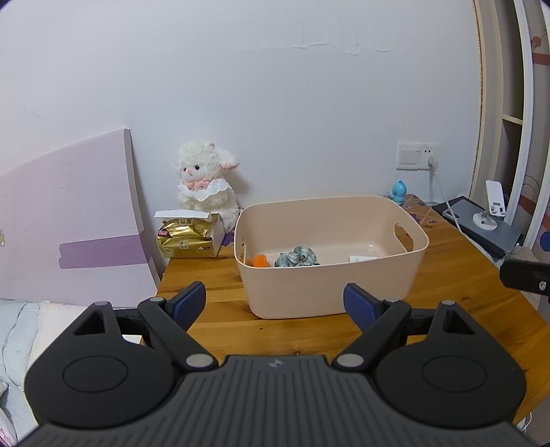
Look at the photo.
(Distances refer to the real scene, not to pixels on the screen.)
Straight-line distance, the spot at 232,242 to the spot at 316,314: 291mm.
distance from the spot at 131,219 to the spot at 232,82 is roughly 452mm
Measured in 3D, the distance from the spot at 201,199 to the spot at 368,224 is 370mm.
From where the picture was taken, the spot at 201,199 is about 571mm away.
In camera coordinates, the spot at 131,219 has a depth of 623mm.
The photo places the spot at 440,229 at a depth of 571mm.
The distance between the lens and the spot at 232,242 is 592mm.
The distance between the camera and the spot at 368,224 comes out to 510mm.
